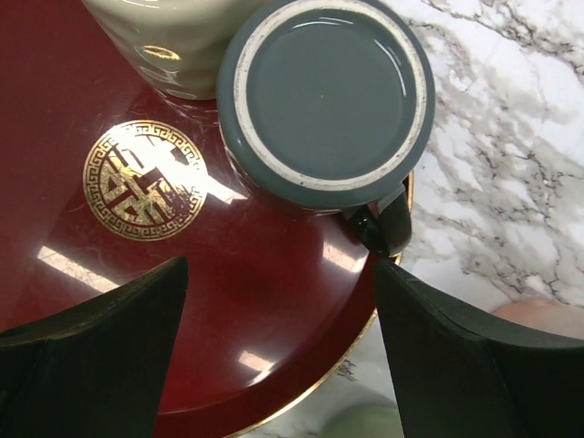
Assuming the red plate at pixel (278,305) stays put, should the dark grey mug be carried down or up in the picture to reach it?
=> down
To end up at the dark grey mug, does the red plate at pixel (278,305) have to move farther from the camera or closer to it?
=> closer
If the gripper wants to line up with the dark grey mug, which way should it move laterally?
=> right
